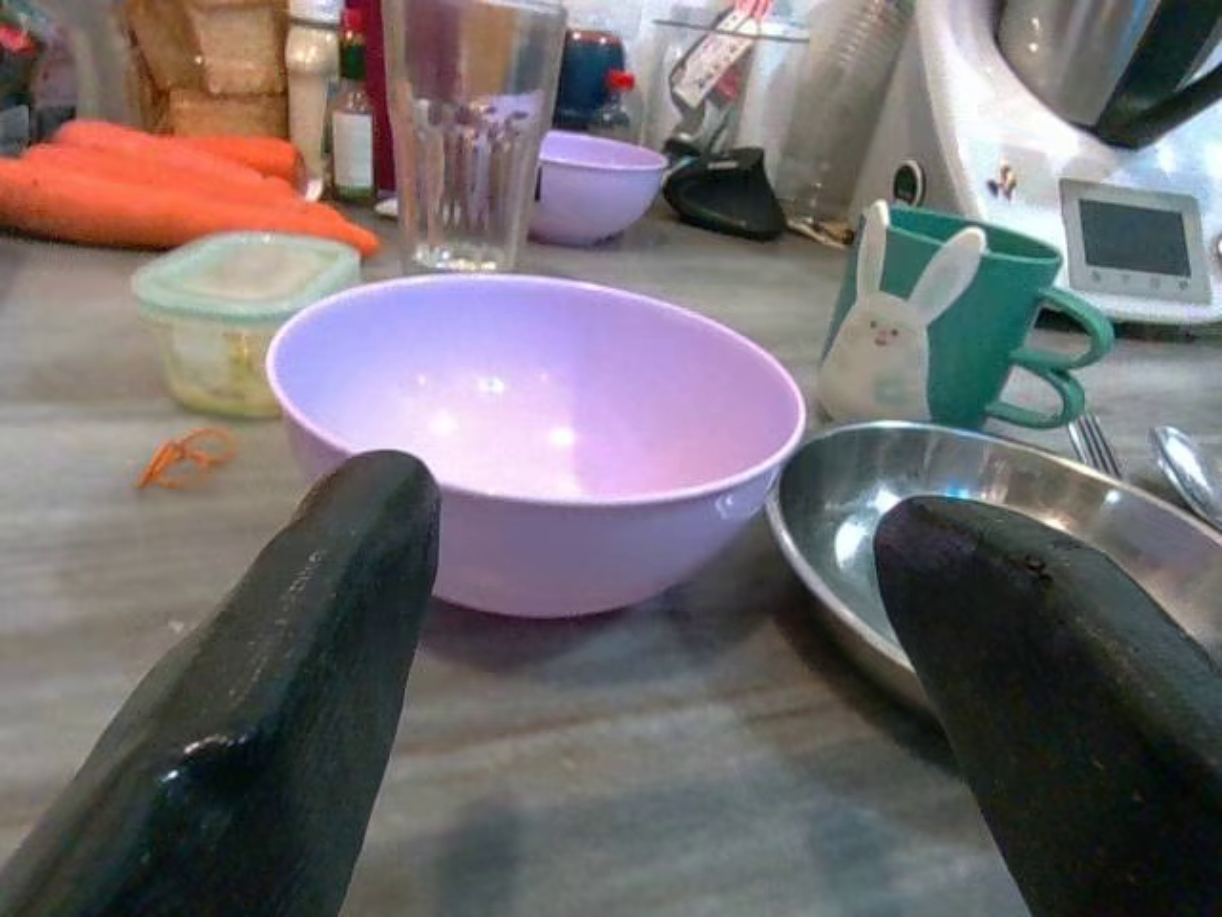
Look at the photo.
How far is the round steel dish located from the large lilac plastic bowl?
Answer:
101 mm
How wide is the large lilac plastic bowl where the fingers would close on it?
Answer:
120 mm
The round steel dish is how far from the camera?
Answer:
254 mm
